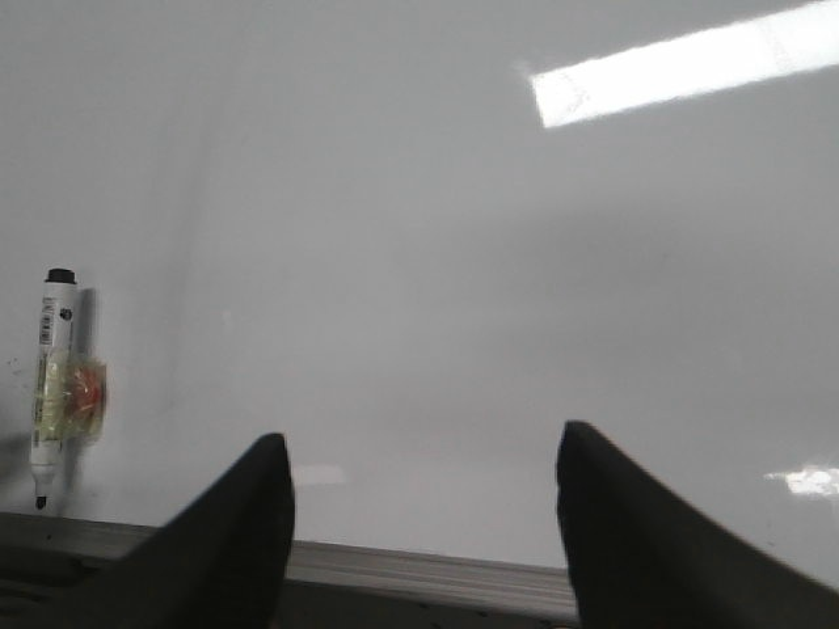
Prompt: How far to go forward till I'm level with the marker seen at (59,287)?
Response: Something like 0.167 m.

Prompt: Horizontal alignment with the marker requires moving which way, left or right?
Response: Left.

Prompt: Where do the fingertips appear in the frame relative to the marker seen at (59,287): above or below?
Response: The fingertips appear below the marker seen at (59,287) in the frame.

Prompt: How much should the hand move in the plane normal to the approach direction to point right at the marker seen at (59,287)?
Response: Go 0.156 m to the left and 0.022 m down.

